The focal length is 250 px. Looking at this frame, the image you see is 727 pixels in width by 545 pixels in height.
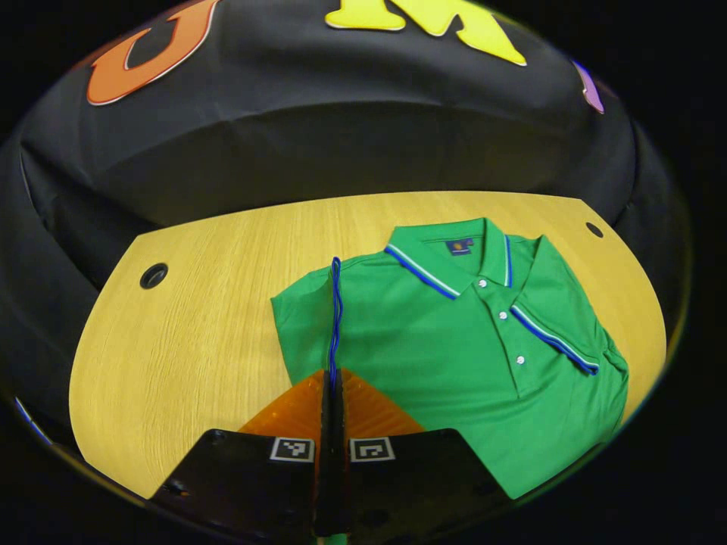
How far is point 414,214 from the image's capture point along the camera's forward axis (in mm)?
345

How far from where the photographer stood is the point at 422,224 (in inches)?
12.87

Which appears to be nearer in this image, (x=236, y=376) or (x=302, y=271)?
(x=236, y=376)

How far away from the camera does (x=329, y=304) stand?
0.22 metres

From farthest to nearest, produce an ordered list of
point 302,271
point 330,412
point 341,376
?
point 302,271
point 341,376
point 330,412

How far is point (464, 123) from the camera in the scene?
0.29 metres

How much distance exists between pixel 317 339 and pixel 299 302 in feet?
0.17

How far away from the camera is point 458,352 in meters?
0.19

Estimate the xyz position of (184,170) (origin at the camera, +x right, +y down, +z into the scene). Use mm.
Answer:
(-272, -185, 268)

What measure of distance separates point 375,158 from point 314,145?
0.09 meters

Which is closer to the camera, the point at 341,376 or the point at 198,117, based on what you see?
the point at 341,376

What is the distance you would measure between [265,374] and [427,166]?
394 mm

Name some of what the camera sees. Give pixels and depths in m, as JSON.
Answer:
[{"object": "wooden table", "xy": [188, 333], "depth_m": 0.197}, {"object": "green polo shirt", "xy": [460, 356], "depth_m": 0.185}]

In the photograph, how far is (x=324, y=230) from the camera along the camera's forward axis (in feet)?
1.04

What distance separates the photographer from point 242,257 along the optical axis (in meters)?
0.28

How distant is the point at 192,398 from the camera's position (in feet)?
0.48

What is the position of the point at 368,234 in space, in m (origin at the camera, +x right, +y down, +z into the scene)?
(0.007, -0.056, 0.310)

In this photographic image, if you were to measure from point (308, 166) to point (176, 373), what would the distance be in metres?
0.35
